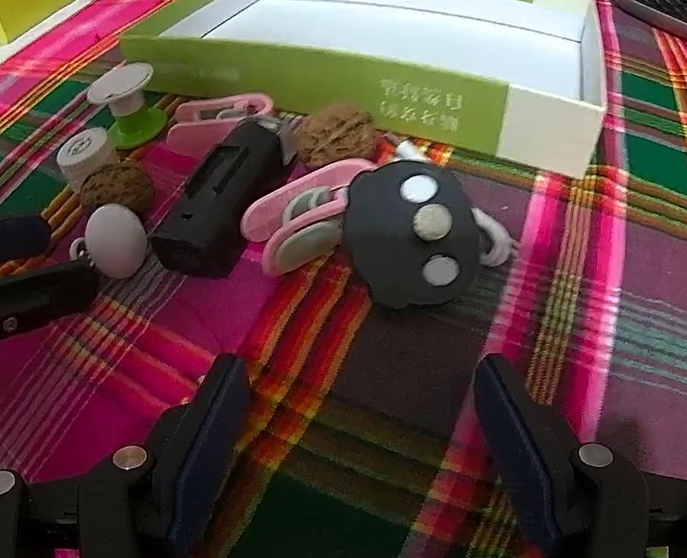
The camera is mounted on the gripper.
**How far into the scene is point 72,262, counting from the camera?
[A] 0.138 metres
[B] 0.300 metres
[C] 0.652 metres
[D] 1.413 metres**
[A] 0.138 metres

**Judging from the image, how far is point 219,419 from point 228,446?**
0.007 metres

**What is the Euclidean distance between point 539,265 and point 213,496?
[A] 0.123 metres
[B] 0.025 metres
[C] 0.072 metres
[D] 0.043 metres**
[A] 0.123 metres

